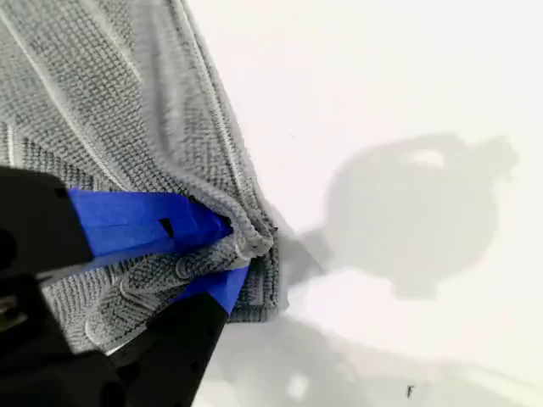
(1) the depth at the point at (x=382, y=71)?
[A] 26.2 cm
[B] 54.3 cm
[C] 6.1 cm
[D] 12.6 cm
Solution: [D]
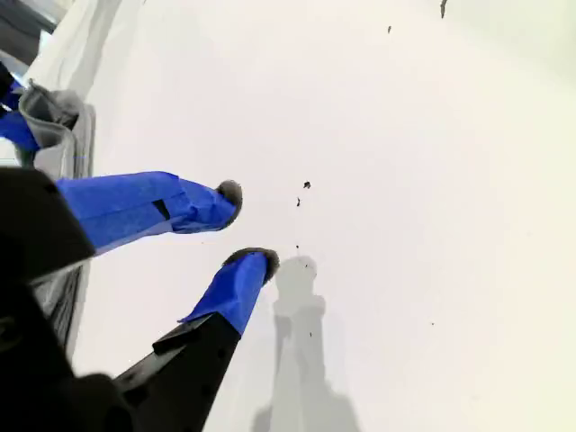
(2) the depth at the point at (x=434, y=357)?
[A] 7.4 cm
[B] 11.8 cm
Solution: [B]
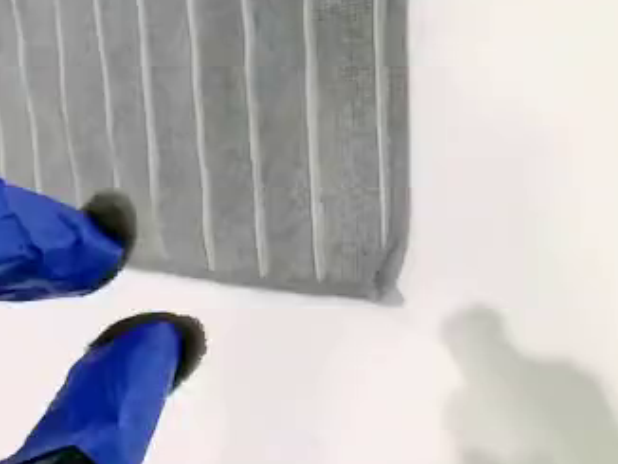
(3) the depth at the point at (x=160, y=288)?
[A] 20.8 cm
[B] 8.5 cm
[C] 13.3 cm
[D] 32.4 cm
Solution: [D]
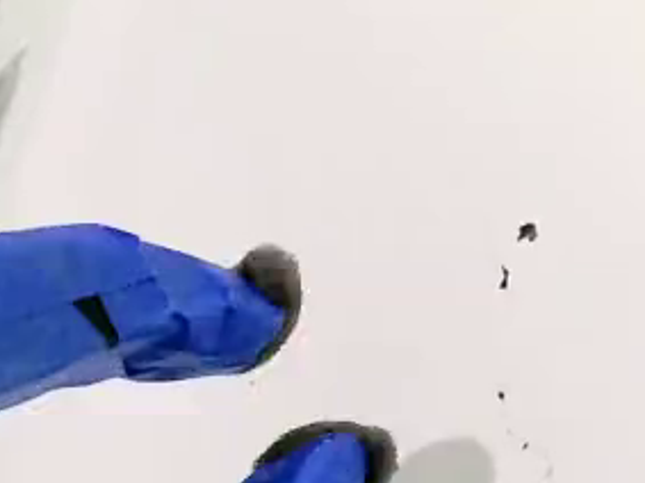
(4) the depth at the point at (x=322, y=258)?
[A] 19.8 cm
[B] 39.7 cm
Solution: [A]
